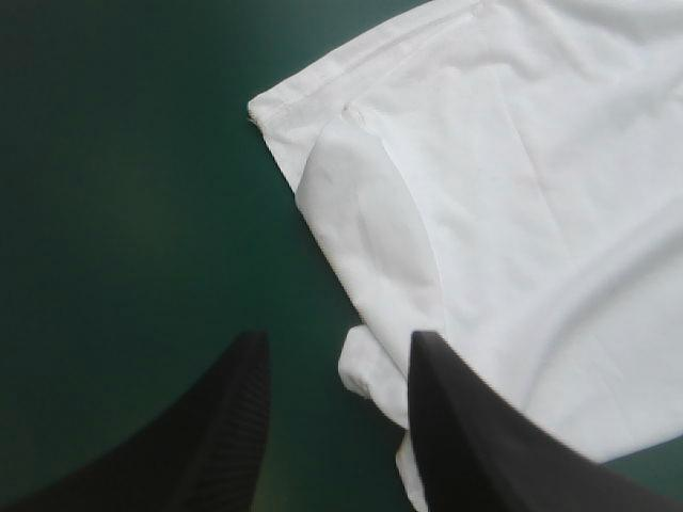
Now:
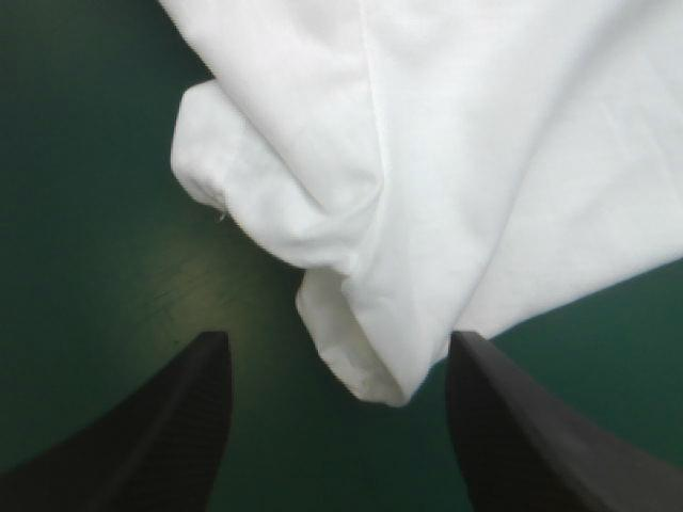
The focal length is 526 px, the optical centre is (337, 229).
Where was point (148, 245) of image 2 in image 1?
[306, 415]
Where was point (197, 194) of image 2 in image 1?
[350, 385]
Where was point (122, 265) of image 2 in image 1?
[288, 426]
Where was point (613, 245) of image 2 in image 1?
[588, 444]
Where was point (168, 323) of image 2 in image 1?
[310, 468]
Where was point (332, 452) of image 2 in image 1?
out of view
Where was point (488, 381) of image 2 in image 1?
on the gripper
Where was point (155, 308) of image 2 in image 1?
[304, 457]
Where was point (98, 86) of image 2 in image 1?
[293, 320]
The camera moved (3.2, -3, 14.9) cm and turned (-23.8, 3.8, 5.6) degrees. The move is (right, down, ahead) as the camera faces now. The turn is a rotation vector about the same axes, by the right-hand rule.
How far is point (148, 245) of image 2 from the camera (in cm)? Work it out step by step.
Match in image 1: (306, 415)
Lens distortion: small
Without the rotation = (306, 415) rotated by (23.8, -3.8, -5.6) degrees = (280, 194)
Shift in x = 280 - 148 = 132 px
Pixels from centre = 280 - 337 = -57 px
Depth = (focal length * move right - pixels from centre * move ahead) / shift = (526 * 3.2 - (-57) * 14.9) / 132 = (1683.2 - (-849.3)) / 132 = 2532.5 / 132 = 19.2 cm
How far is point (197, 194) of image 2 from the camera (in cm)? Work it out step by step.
Match in image 1: (350, 385)
Lens distortion: small
Without the rotation = (350, 385) rotated by (23.8, -3.8, -5.6) degrees = (319, 162)
Shift in x = 319 - 197 = 122 px
Pixels from centre = 319 - 337 = -18 px
Depth = (focal length * move right - pixels from centre * move ahead) / shift = (526 * 3.2 - (-18) * 14.9) / 122 = (1683.2 - (-268.2)) / 122 = 1951.4 / 122 = 16.0 cm
